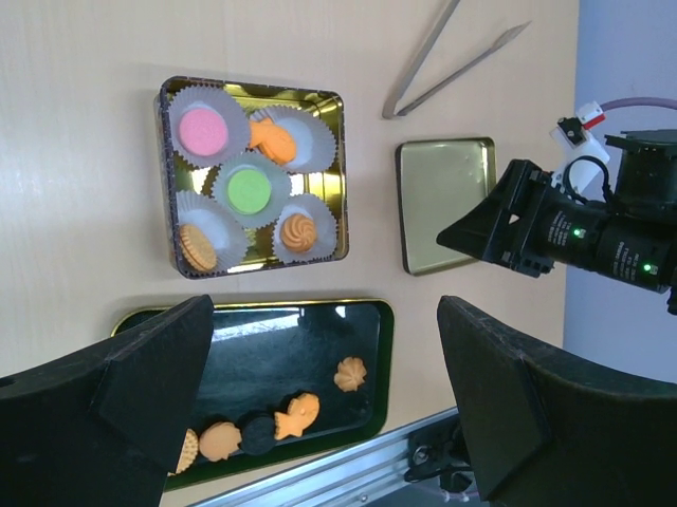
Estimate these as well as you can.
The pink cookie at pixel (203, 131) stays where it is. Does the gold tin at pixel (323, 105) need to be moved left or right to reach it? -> left
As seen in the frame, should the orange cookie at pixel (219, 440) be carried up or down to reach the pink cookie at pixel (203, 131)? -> up
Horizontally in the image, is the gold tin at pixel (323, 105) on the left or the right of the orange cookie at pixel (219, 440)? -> right
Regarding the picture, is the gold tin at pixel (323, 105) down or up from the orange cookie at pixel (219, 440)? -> up
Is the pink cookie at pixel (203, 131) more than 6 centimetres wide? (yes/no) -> no
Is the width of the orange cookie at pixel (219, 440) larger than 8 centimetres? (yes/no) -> no
